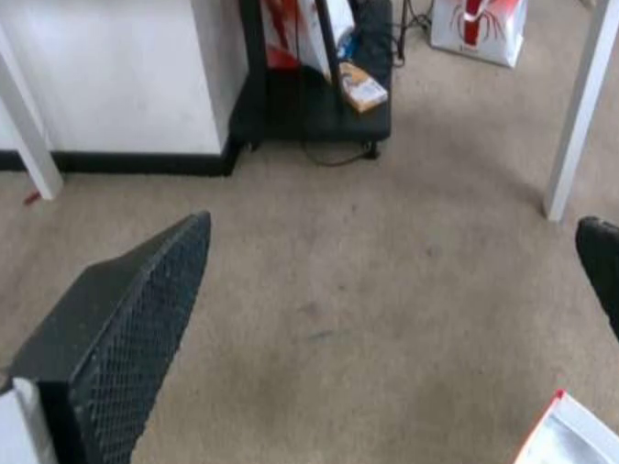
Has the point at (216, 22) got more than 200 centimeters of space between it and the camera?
No.
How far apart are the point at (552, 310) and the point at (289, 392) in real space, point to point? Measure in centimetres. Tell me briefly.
Around 51.4 centimeters, point to point.
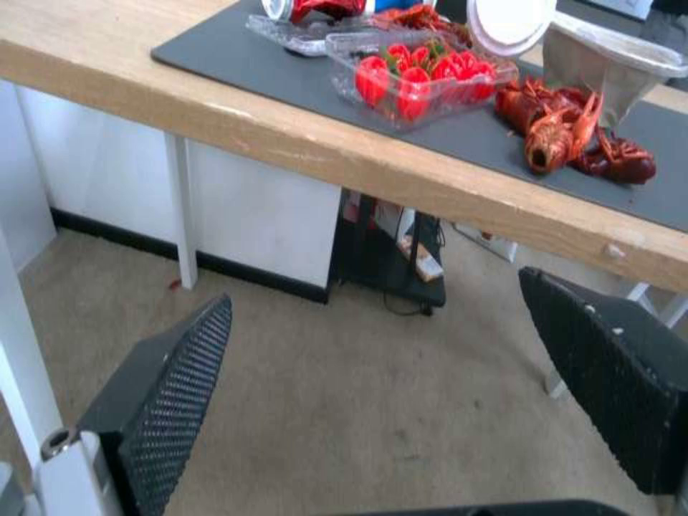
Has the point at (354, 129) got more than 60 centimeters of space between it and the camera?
No.
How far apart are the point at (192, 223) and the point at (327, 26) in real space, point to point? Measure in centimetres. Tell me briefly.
Around 75.1 centimeters, point to point.
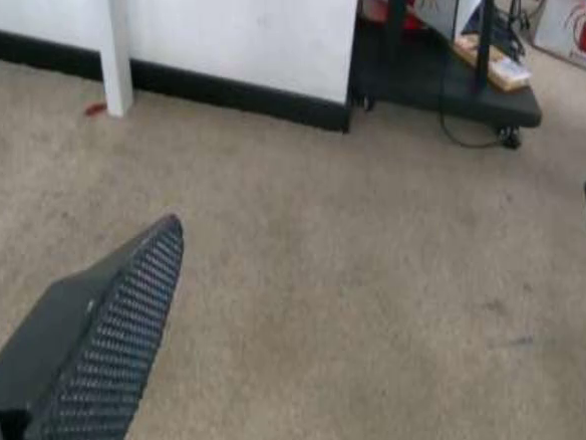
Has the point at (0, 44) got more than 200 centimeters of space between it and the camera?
No.
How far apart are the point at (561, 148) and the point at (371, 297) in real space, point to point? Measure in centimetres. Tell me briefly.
Around 62.7 centimeters, point to point.
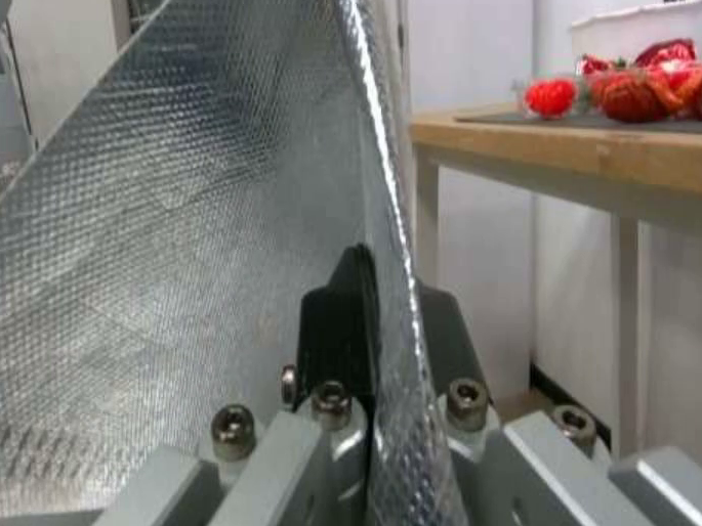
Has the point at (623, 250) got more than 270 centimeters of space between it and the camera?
No.
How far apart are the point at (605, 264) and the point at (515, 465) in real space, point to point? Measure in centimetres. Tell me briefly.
Around 136.6 centimeters, point to point.
